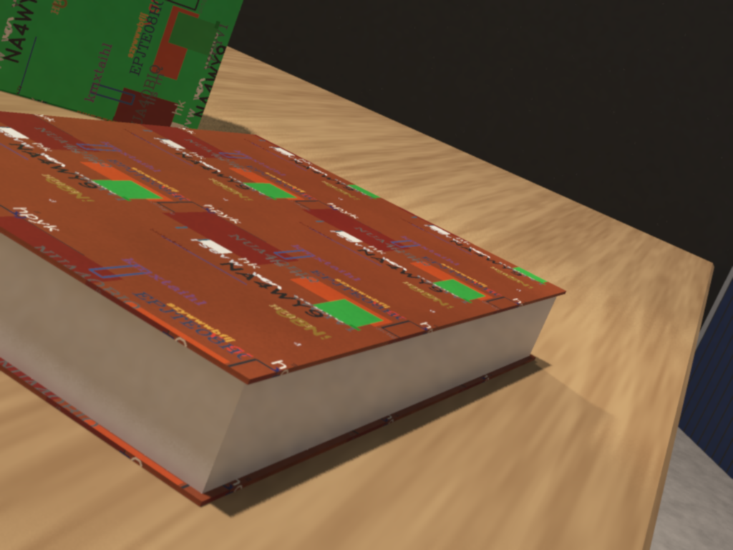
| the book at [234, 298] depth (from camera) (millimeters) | 202 |
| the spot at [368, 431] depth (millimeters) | 228 |
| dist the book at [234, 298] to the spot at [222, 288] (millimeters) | 5 |
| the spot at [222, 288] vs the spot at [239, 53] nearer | spot at [222, 288] |
